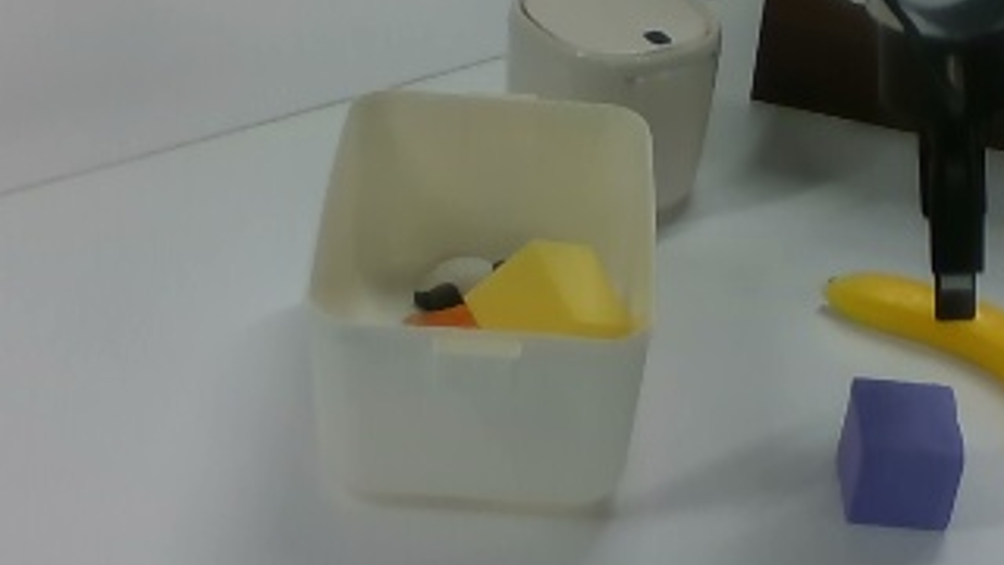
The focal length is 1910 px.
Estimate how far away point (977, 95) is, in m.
0.98
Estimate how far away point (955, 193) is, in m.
0.97
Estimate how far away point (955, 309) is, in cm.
102.3
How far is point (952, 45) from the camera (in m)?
0.99
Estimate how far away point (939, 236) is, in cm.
98.1
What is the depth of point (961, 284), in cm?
101.6
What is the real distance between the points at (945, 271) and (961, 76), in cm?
10.1
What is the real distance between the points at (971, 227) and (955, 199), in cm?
1.8
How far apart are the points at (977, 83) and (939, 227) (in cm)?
7.6
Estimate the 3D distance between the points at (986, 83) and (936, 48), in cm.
3.3
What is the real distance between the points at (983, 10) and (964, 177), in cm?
16.8
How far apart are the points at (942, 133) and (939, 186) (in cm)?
3.4
